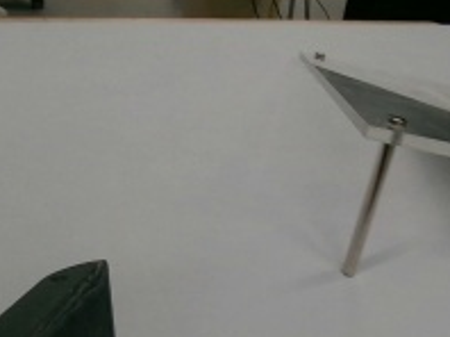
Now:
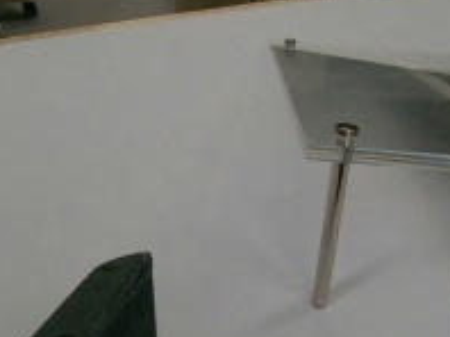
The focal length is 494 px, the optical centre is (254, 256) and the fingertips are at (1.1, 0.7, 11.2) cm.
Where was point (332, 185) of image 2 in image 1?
[376, 165]
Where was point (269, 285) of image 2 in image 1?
[302, 253]
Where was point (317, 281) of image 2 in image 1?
[349, 251]
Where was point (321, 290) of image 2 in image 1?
[352, 259]
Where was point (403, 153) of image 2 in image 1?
[444, 143]
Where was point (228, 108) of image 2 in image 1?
[260, 105]
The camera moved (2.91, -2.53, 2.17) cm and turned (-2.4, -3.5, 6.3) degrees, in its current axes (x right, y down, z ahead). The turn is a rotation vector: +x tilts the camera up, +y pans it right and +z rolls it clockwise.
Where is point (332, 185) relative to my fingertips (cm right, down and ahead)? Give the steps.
Match in image 1: (376, 165)
Lens distortion: small
Corrected for the turn = (376, 165) rotated by (2.4, 3.5, -6.3) degrees = (398, 127)
Parallax in x = 398 − 332 = 66 px
Pixels from centre = 398 − 254 = 144 px
Depth = (focal length × move right − pixels from centre × move ahead) / parallax = (494 × 2.91 − 144 × 2.17) / 66 = (1437.54 − 312.48) / 66 = 1125.06 / 66 = 17.0 cm
Right of the camera = (x − centre x) × depth / focal length = (332 − 254) × 17.0 / 494 = 2.7 cm
Down from the camera = (y − centre y) × depth / focal length = (185 − 256) × 17.0 / 494 = -2.4 cm
From the fingertips = (right, down, depth) − fingertips = (2.7, -2.4, 17.0) − (1.1, 0.7, 11.2) = (1.6, -3.1, 5.8) cm
Would the fingertips close on that exact spot? no
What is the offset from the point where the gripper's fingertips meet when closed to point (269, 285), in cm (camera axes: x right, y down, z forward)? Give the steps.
Match in image 1: (302, 253)
Lens distortion: small
Corrected for the turn = (302, 253) rotated by (2.4, 3.5, -6.3) degrees = (331, 225)
Parallax in x = 331 − 269 = 62 px
Pixels from centre = 331 − 254 = 77 px
Depth = (focal length × move right − pixels from centre × move ahead) / parallax = (494 × 2.91 − 77 × 2.17) / 62 = (1437.54 − 167.09) / 62 = 1270.45 / 62 = 20.5 cm
Right of the camera = (x − centre x) × depth / focal length = (269 − 254) × 20.5 / 494 = 0.6 cm
Down from the camera = (y − centre y) × depth / focal length = (285 − 256) × 20.5 / 494 = 1.2 cm
From the fingertips = (right, down, depth) − fingertips = (0.6, 1.2, 20.5) − (1.1, 0.7, 11.2) = (-0.5, 0.5, 9.3) cm
Would the fingertips close on that exact spot? no
